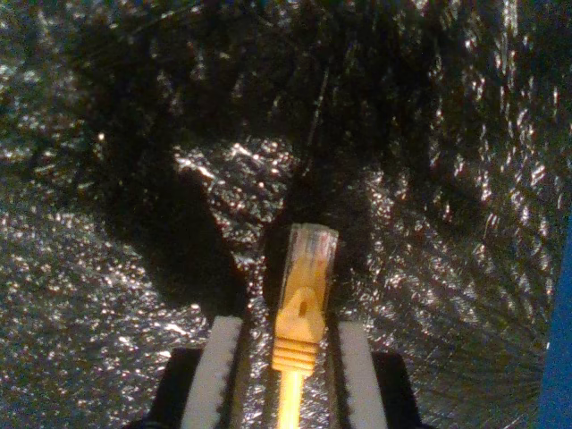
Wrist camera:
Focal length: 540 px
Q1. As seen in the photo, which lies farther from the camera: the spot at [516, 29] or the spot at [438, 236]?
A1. the spot at [438, 236]

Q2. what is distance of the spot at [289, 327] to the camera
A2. 0.132 m

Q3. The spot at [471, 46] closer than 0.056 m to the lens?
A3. no

